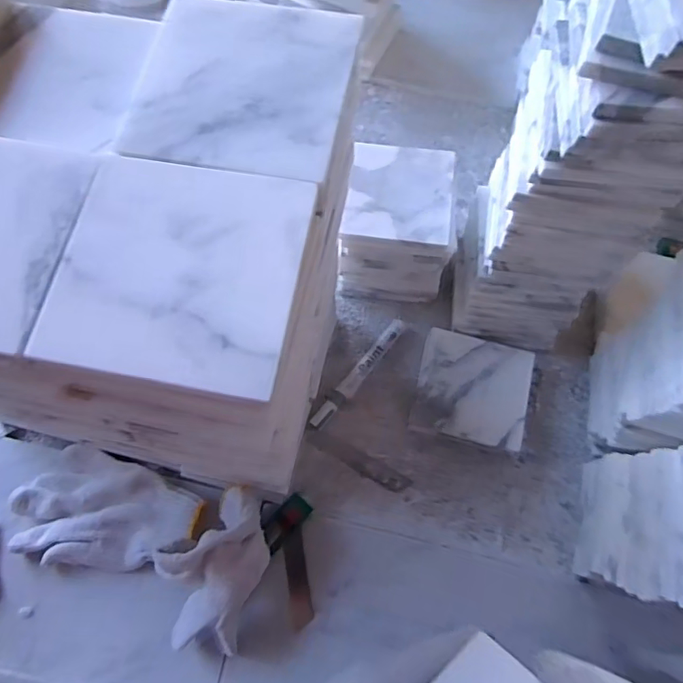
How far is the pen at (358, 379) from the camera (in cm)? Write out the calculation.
Edges: (403, 322), (311, 428)
True size across the line of sight ≈ 14.4 cm
Apparent size = √((403 - 311)² + (428 - 322)²) = 140 px
Focal length ≈ 540 px
Depth = focal length · true size / apparent size = 540 · 14.4 / 140 = 55.5 cm
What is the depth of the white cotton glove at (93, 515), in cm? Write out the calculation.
Edges: (8, 505), (203, 505)
True size across the line of sight ≈ 18.0 cm
Apparent size = 203 - 8 = 195 px
Depth = focal length · true size / apparent size = 540 · 18.0 / 195 = 49.8 cm
